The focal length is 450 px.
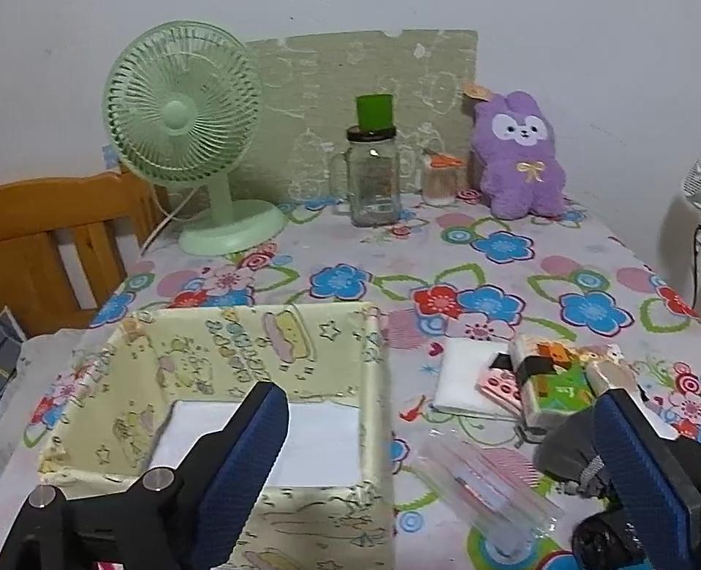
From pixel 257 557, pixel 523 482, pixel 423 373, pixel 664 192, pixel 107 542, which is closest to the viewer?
pixel 107 542

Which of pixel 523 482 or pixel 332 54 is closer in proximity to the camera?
pixel 523 482

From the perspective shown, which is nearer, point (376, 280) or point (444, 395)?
point (444, 395)

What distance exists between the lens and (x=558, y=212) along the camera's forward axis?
623mm

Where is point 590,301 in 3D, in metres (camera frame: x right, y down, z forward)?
(0.256, 0.020, 0.433)

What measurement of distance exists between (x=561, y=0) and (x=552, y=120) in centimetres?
22.2

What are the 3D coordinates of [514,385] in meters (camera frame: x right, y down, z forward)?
(0.119, 0.076, 0.313)

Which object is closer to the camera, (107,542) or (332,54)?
(107,542)

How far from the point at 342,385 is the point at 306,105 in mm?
524

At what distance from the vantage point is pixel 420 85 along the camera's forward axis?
679mm

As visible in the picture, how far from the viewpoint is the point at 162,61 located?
1.485 ft

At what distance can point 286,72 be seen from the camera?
67.1cm

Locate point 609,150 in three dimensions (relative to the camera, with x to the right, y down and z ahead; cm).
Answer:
(48.1, -25.6, 71.8)

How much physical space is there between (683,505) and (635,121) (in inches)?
33.89

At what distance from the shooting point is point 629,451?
0.263 ft

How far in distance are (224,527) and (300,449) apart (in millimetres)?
241

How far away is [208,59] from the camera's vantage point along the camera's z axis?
1.520 feet

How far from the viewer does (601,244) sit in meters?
0.54

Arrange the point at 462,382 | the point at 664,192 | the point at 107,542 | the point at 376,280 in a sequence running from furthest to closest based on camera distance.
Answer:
the point at 664,192 → the point at 376,280 → the point at 462,382 → the point at 107,542

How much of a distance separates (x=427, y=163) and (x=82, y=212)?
0.65m

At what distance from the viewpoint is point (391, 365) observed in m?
0.39

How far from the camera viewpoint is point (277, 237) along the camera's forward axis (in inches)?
25.84

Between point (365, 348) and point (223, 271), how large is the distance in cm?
36.5
